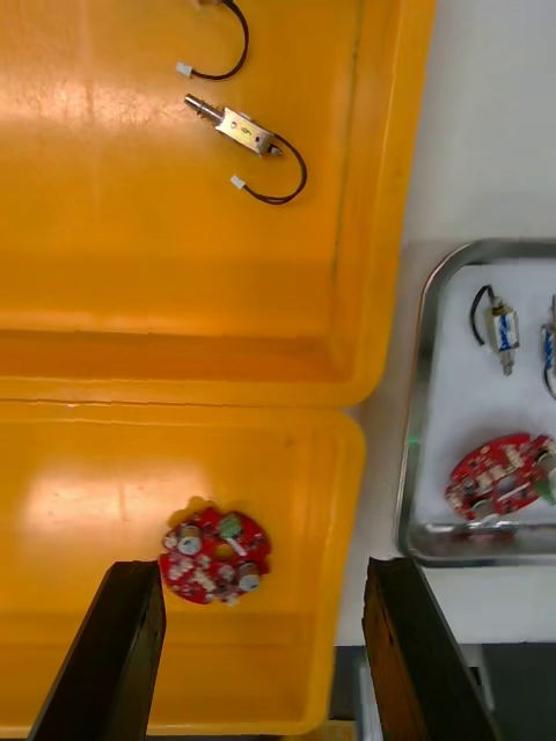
Operator: How far off is the metal tray near (428, 544) from the round red circuit board near (209, 554)?
Robot: Approximately 17.9 centimeters.
Operator: Is the breadth of the round red circuit board near (209, 554) smaller than 4.3 centimeters?
Robot: No.
